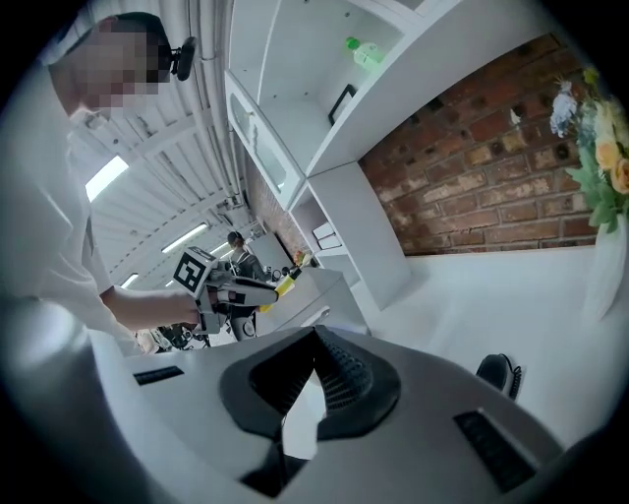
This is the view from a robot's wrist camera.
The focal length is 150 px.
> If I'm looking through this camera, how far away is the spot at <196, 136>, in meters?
~1.279 meters
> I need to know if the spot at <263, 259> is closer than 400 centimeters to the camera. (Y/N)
Y
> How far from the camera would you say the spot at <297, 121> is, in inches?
~16.1 inches
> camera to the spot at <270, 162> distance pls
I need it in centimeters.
~53.7 centimeters
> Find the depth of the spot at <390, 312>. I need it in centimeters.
~45.4 centimeters
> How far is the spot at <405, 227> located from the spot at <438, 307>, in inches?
~13.6 inches
